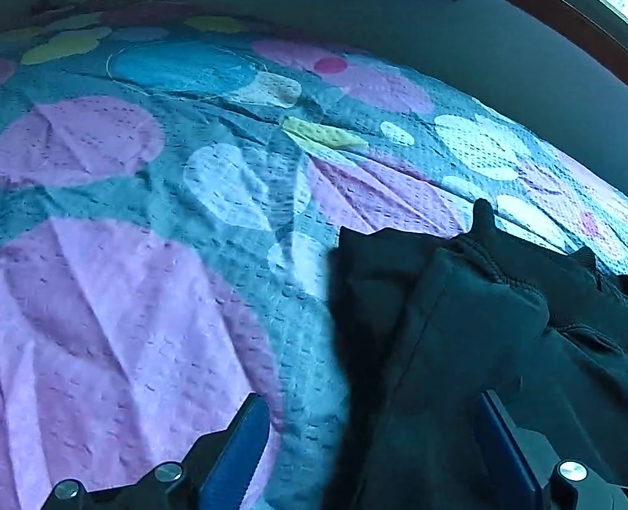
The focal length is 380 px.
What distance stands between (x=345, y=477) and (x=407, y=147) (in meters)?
0.29

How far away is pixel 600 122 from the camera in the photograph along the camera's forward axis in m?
0.60

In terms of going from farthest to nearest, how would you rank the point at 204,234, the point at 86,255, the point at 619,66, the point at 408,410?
the point at 619,66, the point at 204,234, the point at 86,255, the point at 408,410

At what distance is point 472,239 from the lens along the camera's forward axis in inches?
9.27

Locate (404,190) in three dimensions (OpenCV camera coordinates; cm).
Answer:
(7.0, -5.3, 29.1)

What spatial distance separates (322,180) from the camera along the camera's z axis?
0.27 m

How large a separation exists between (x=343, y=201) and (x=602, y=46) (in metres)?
0.72

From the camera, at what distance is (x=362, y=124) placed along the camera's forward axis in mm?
344

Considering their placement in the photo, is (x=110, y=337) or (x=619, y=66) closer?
(x=110, y=337)

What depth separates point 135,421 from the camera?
120 millimetres

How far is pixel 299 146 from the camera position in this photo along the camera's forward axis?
11.32 inches

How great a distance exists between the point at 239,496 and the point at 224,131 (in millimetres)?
252

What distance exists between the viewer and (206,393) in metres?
0.14

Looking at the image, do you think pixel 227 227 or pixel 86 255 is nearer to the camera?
pixel 86 255

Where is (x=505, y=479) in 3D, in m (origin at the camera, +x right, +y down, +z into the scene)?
(0.045, 0.054, 0.070)

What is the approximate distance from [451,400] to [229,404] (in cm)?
8.9

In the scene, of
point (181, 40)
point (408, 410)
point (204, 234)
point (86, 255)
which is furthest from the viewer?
point (181, 40)

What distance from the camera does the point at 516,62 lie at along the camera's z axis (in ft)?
1.94

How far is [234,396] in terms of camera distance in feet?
0.47

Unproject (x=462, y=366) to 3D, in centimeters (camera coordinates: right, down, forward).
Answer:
(6.2, 4.6, 14.5)

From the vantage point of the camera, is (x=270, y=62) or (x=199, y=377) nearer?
(x=199, y=377)

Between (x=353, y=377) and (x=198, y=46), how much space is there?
1.346ft

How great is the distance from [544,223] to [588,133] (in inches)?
19.95
